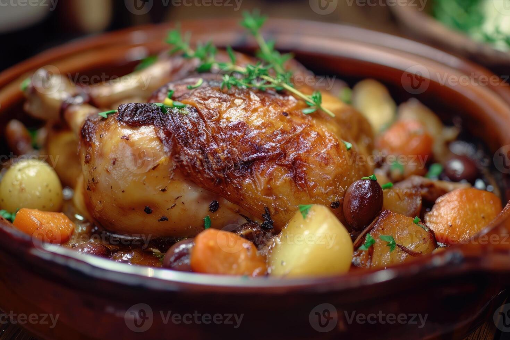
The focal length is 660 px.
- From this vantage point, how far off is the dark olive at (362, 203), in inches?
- Approximately 11.2 in.
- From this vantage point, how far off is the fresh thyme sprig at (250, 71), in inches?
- Approximately 12.6 in.
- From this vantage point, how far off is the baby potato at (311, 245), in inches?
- Approximately 10.4 in.
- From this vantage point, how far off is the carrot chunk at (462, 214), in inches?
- Approximately 12.0 in.
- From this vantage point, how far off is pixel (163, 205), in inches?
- Approximately 11.5 in.
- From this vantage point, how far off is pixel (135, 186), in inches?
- Approximately 11.3 in.
